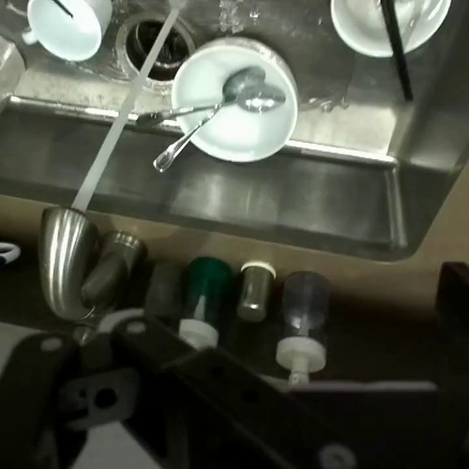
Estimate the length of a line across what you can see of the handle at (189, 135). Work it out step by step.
Real size ≈ 10.8 cm
Edges: (156, 169), (214, 110)
Size in the image = √((214 − 156)² + (169 − 110)²) = 83 px
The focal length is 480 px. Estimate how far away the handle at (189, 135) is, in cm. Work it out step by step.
Depth = focal length × real size / size in the image = 480 × 10.8 / 83 = 62.5 cm
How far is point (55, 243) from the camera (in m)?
0.385
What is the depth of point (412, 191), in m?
0.558
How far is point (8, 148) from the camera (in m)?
0.648
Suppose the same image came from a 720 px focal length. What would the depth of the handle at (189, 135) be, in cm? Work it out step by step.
Depth = focal length × real size / size in the image = 720 × 10.8 / 83 = 93.7 cm
